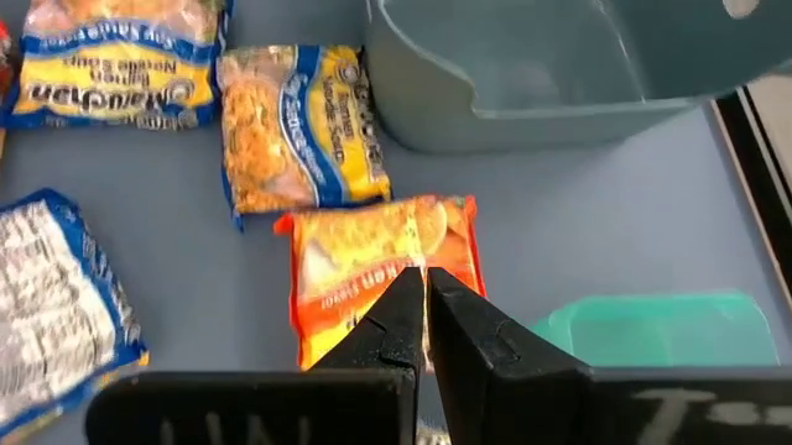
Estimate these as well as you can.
Is the gripper's left side, from the camera's view, the side facing the yellow-and-blue packet at (x=121, y=55)?
(a) no (b) yes
b
If the photo were a map with north at the top, would the yellow-and-blue packet at (x=121, y=55) be north of the orange chicken-flavour Maruchan packet at (x=355, y=246)?
(a) no (b) yes
b
Cropping in from just one edge, from which edge, bottom or top, would the yellow-and-blue packet at (x=121, y=55) survive longer than the orange chicken-flavour Maruchan packet at (x=355, y=246)?
(a) bottom (b) top
a
Would a gripper moving from the yellow-and-blue packet at (x=121, y=55) to the orange chicken-flavour Maruchan packet at (x=355, y=246) need to go leftward in the frame?
(a) yes (b) no
b
